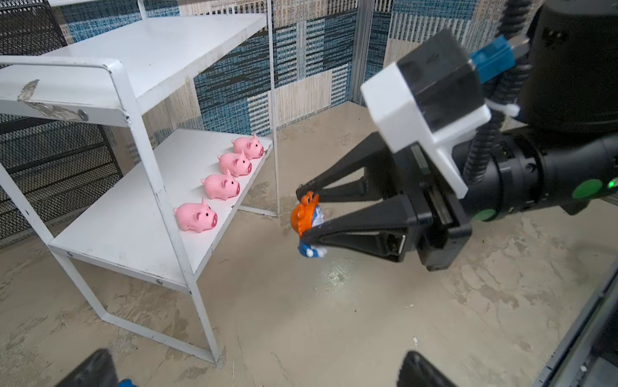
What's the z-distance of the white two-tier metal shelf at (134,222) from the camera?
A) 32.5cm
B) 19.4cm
A
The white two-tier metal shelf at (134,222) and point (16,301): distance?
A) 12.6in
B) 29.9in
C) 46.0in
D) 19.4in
A
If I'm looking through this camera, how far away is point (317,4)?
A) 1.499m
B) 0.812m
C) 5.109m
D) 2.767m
B
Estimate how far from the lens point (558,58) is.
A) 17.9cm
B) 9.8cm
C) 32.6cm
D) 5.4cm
A
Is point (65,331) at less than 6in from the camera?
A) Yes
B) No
B
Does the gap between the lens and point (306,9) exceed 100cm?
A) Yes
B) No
B
